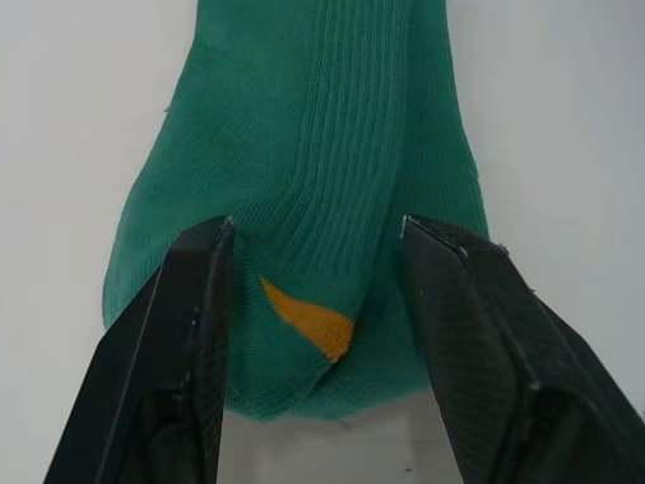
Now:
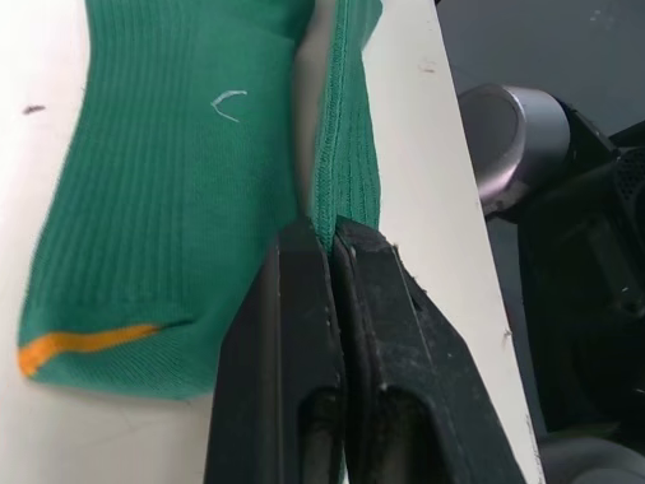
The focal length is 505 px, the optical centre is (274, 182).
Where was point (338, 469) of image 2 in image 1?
on the gripper
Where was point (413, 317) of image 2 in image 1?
on the gripper
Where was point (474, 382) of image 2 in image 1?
on the gripper
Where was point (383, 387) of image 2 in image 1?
on the gripper
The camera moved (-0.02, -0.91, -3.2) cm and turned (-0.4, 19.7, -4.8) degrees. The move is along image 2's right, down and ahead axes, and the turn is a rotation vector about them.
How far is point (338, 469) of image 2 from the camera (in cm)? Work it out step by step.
In image 1: it moves with the camera, so can't triangulate
Depth ≈ 6.1 cm
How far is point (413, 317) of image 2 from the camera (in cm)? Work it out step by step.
In image 1: it moves with the camera, so can't triangulate
Depth ≈ 6.6 cm
